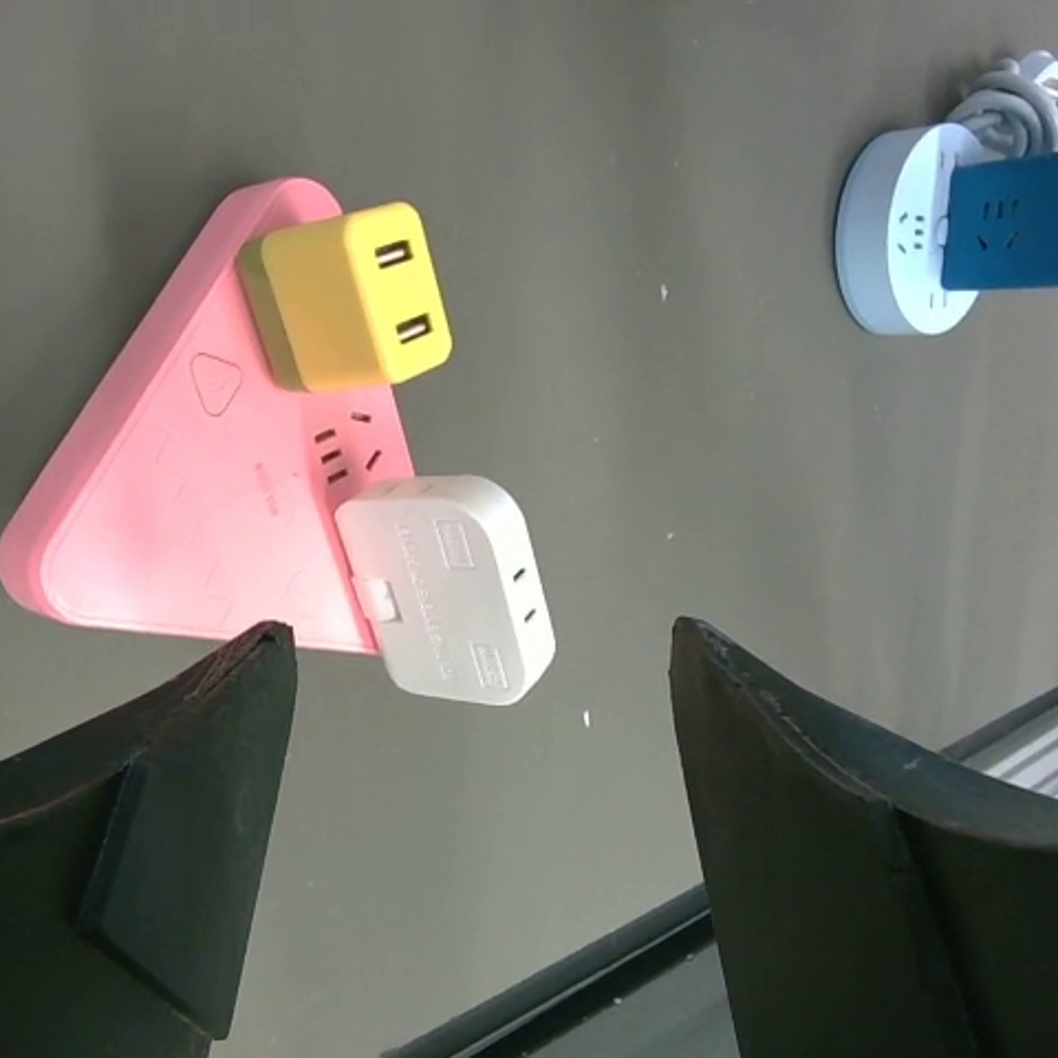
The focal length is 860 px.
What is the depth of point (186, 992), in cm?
9.8
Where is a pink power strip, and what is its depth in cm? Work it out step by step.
Location: (177, 516)
Opposite edges: (179, 633), (275, 182)
Span in the image = √((275 − 179)² + (633 − 182)²) = 461 px
Real span ≈ 12.2 cm
Distance = focal length × real span ÷ span in the image = 860 × 12.2 ÷ 461 = 22.8 cm
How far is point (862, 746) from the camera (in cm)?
8.9
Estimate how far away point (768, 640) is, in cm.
45.0
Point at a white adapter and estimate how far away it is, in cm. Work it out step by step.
Location: (441, 556)
Opposite edges: (418, 476), (479, 702)
Span in the image = √((479 − 418)² + (702 − 476)²) = 234 px
Real span ≈ 6.7 cm
Distance = focal length × real span ÷ span in the image = 860 × 6.7 ÷ 234 = 24.6 cm
